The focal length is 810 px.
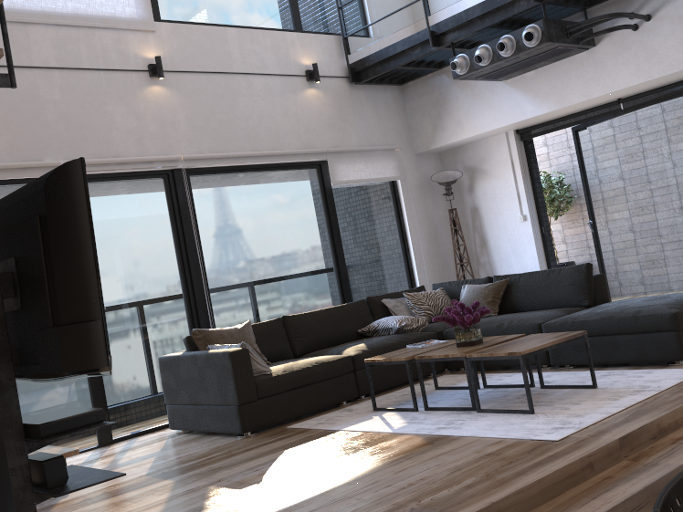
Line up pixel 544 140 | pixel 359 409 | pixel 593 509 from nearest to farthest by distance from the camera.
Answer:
1. pixel 593 509
2. pixel 359 409
3. pixel 544 140

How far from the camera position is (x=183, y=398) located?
5.81 m

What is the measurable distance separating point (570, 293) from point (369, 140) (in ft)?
8.86

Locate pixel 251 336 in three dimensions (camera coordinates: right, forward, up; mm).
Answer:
(-684, 6147, -611)

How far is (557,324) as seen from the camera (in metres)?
5.83

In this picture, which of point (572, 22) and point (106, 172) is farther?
point (572, 22)

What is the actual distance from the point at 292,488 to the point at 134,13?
4378 millimetres

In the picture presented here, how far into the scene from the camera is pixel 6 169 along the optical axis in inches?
224

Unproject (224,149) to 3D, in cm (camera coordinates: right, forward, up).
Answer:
(-102, 698, 93)

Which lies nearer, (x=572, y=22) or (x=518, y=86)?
(x=572, y=22)

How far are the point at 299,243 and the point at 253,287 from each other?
0.69 m

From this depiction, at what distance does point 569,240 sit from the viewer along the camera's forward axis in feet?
37.6

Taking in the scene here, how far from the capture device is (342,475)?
154 inches

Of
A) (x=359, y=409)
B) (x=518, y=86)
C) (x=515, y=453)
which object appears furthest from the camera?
(x=518, y=86)

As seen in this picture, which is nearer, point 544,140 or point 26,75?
point 26,75

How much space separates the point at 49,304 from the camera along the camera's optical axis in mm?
2876

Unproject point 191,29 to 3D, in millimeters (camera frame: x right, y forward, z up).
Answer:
(-1298, 6921, 1958)

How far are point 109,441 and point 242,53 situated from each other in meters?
3.55

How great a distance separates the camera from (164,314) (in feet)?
21.3

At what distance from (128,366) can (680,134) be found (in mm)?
5235

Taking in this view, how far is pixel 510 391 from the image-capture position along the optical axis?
17.5ft

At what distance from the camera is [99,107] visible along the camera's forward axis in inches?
246

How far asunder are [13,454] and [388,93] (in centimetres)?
620
